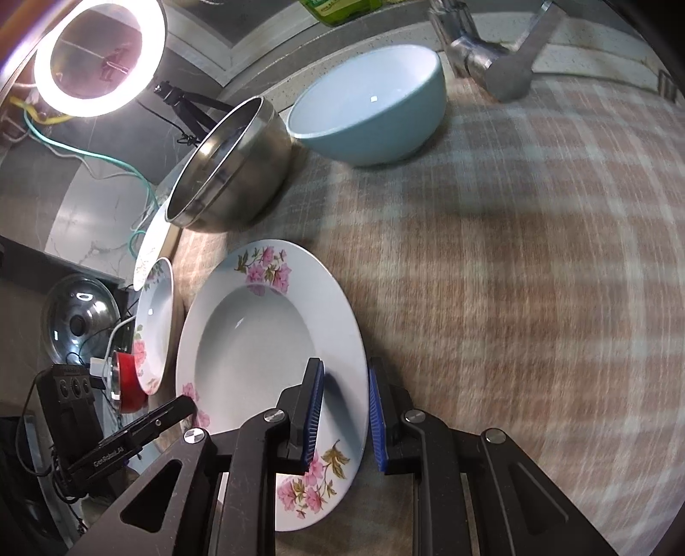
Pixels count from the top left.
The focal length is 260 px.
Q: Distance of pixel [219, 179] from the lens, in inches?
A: I'd estimate 6.2 inches.
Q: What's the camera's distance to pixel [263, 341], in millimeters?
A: Looks like 180 millimeters.
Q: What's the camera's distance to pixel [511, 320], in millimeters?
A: Maybe 110 millimeters.
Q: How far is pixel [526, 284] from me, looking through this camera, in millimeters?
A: Maybe 109 millimeters.
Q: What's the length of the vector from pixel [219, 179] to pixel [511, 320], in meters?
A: It comes to 0.199 meters.
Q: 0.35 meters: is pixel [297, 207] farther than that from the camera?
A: no
